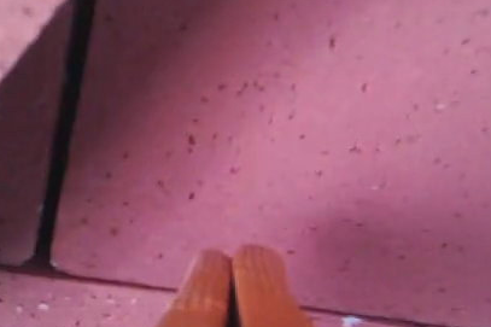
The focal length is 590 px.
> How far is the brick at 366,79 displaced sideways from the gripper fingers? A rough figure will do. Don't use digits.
Right: three centimetres
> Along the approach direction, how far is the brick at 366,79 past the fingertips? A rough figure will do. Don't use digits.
Four centimetres
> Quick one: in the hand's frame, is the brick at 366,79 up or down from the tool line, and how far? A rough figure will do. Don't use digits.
Up: three centimetres
